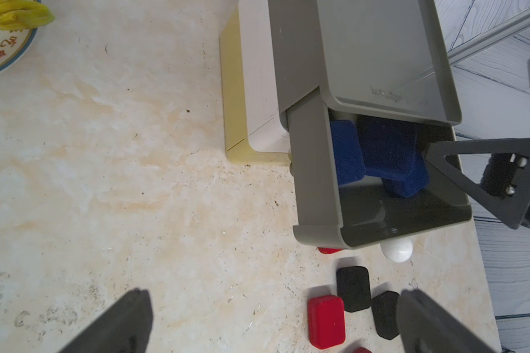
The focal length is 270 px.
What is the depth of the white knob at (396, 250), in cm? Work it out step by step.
Actual span ~ 2.8 cm
Edge pixels: (383, 253), (412, 247)
Span in the image = sqrt((412 - 383)**2 + (253 - 247)**2) = 30 px
Distance = focal length * actual span / span in the image = 270 * 2.8 / 30 = 25.2 cm
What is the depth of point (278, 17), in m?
0.265
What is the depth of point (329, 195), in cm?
20.1
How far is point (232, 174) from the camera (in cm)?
37.7
